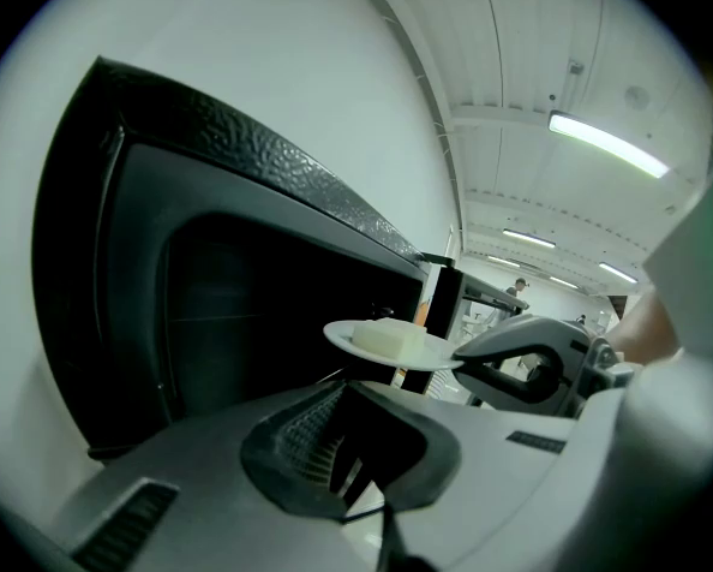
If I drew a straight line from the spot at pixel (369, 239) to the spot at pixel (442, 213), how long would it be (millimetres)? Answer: Roughly 2808 mm.
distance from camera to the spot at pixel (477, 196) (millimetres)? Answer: Estimated at 2740 mm.
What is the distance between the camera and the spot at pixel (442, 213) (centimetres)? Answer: 241.8 cm from the camera.
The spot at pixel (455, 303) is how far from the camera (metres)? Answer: Roughly 0.267 m from the viewpoint.
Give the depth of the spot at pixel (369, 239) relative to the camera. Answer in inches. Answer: Approximately 4.5 in.
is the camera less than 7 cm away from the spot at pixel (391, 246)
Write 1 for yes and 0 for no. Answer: 0
